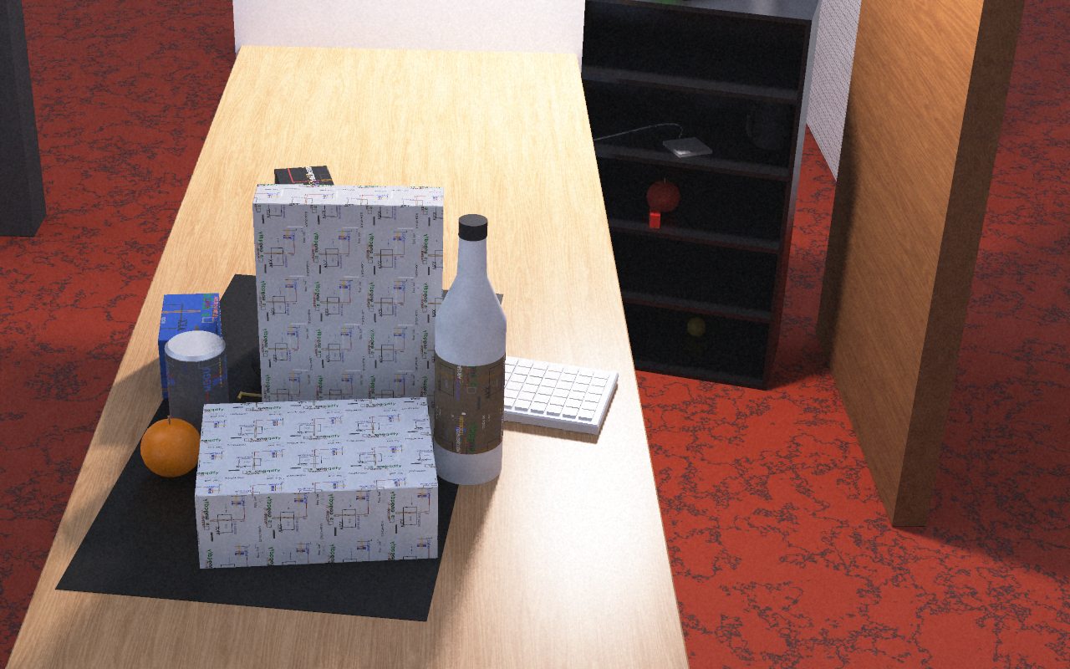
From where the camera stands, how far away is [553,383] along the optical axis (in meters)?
1.93

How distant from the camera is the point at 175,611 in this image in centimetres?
155.8

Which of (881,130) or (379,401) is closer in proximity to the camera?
(379,401)

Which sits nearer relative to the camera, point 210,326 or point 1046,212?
point 210,326

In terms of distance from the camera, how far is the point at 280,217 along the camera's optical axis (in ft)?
5.52

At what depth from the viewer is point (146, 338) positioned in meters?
2.03

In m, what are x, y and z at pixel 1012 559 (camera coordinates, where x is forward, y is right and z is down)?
(2.981, 0.882, 0.415)

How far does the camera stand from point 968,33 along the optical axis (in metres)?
2.64

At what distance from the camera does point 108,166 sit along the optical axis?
4.42 m

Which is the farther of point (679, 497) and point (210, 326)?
point (679, 497)

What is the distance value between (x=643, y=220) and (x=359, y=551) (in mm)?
1903

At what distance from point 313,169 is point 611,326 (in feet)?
1.44

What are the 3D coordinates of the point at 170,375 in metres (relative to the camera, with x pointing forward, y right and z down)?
(1.767, -0.400, 0.045)

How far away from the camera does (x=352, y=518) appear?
1610 millimetres

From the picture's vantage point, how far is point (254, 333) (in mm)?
2049

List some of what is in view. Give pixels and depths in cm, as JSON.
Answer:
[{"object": "box", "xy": [348, 290], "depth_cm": 172.6}, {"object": "bottle", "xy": [470, 366], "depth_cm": 169.5}]

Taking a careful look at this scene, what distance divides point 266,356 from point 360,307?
12.1 cm

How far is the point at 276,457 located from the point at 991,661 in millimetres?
1554
